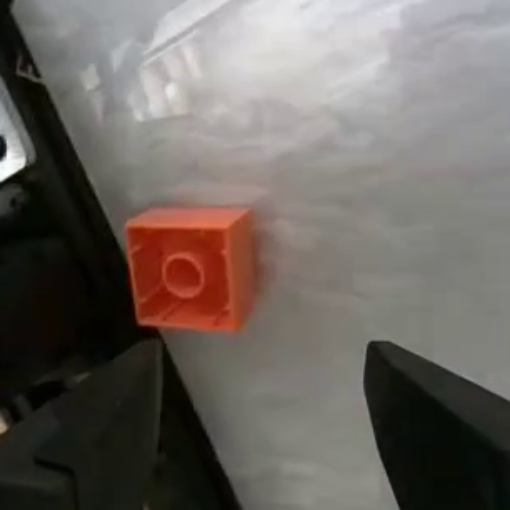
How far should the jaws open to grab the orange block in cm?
That'd be about 3.9 cm.
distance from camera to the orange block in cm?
Looks like 16.4 cm.
